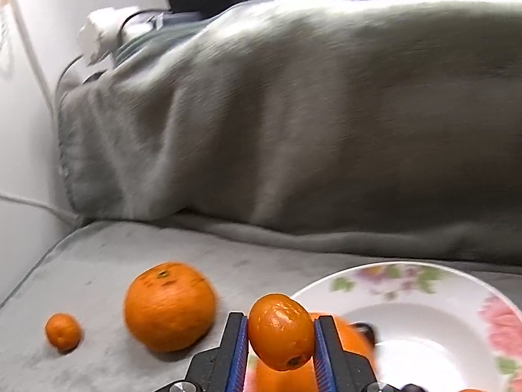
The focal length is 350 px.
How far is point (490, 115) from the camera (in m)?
0.175
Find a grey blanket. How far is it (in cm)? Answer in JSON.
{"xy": [477, 127], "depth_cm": 18.3}
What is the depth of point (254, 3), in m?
0.241
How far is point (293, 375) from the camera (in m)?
0.148
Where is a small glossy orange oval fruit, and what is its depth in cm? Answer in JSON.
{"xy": [281, 327], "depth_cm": 11.1}
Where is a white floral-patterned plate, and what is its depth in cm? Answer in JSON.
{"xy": [449, 334], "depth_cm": 19.0}
